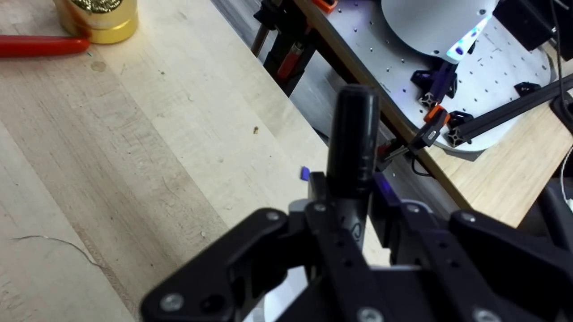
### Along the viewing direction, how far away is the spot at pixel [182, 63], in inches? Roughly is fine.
Looks like 13 inches.

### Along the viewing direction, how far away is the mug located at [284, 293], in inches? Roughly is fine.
Looks like 11 inches.

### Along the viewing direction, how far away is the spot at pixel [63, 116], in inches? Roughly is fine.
Looks like 11 inches.

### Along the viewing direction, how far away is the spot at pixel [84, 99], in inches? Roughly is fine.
Looks like 11 inches.

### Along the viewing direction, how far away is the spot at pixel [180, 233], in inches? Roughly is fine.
Looks like 11 inches.

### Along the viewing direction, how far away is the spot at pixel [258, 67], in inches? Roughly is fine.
Looks like 14 inches.

